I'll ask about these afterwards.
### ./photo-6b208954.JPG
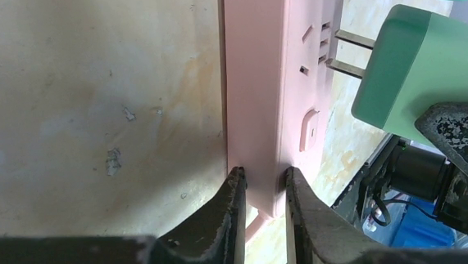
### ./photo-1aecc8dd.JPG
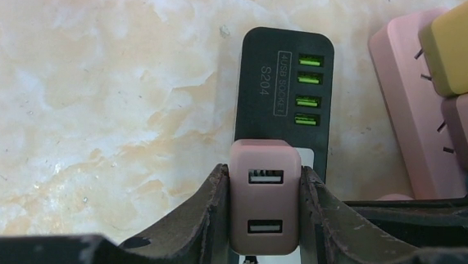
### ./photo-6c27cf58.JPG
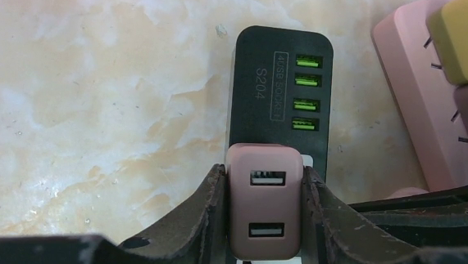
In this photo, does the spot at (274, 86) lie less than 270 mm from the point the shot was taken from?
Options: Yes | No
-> Yes
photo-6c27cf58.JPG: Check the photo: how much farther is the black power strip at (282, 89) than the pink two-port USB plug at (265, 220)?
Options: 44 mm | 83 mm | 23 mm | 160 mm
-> 44 mm
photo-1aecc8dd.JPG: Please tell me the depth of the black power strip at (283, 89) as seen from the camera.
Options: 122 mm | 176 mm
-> 176 mm
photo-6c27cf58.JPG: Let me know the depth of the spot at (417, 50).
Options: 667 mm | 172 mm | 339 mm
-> 172 mm
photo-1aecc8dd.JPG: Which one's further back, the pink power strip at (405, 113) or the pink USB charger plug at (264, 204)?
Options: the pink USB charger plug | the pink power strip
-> the pink power strip
